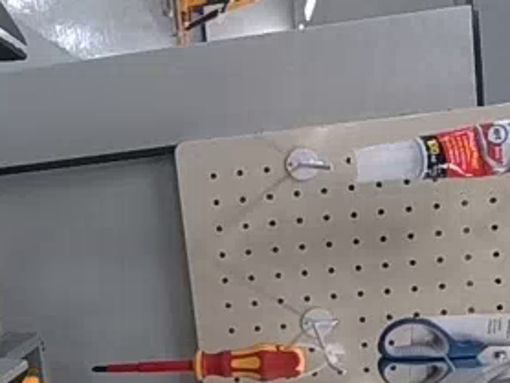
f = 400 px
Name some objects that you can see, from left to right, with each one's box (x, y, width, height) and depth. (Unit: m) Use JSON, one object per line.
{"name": "red yellow screwdriver", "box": [94, 343, 212, 38], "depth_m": 0.353}
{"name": "white pegboard hook", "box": [286, 148, 48, 33], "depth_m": 0.416}
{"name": "white pegboard hook", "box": [301, 308, 44, 66], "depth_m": 0.437}

